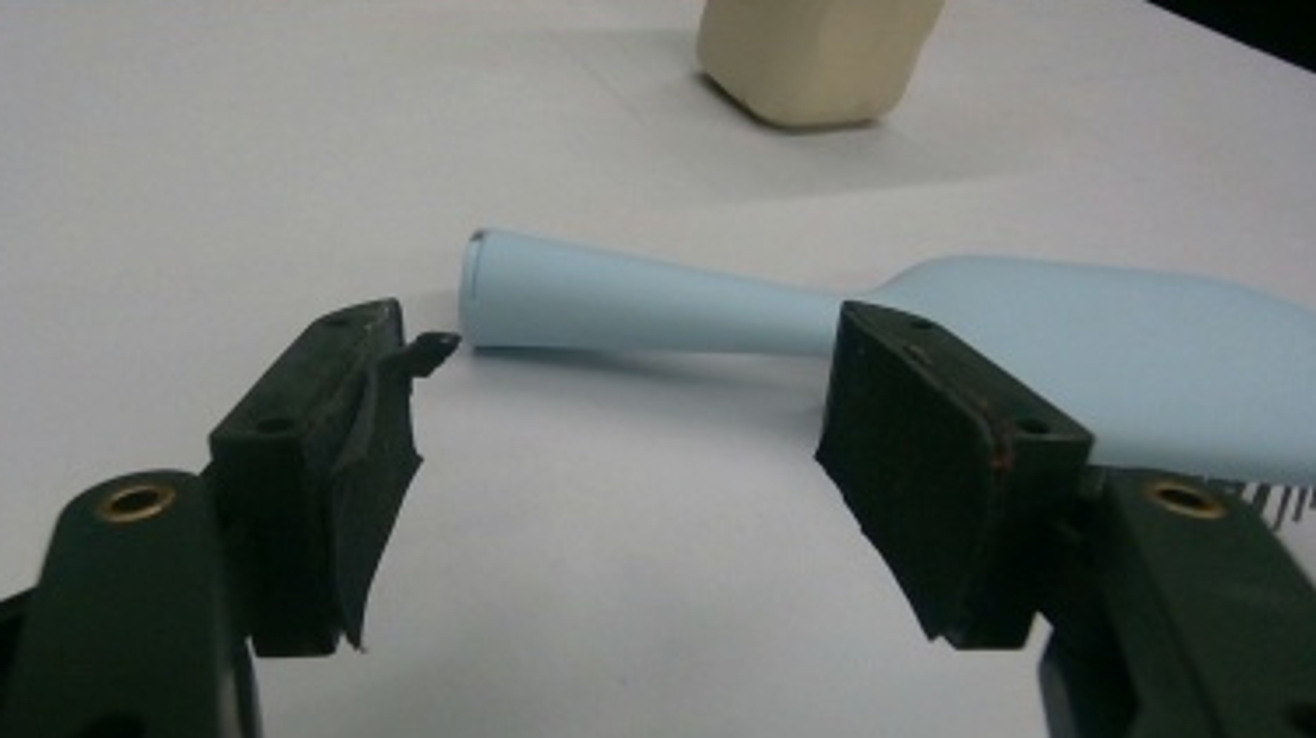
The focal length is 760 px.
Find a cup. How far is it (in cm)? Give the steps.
Position in the image: (817, 47)
Edge pixels: (698, 57), (918, 57)
Apparent span = 918 - 698 = 220 px
Actual span ≈ 9.6 cm
Depth = focal length * actual span / apparent span = 760 * 9.6 / 220 = 33.2 cm
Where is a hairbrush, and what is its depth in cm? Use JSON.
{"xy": [1013, 334], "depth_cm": 18.8}
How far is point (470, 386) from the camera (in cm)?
19.8
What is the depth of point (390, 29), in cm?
36.6
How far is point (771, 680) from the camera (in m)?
0.150
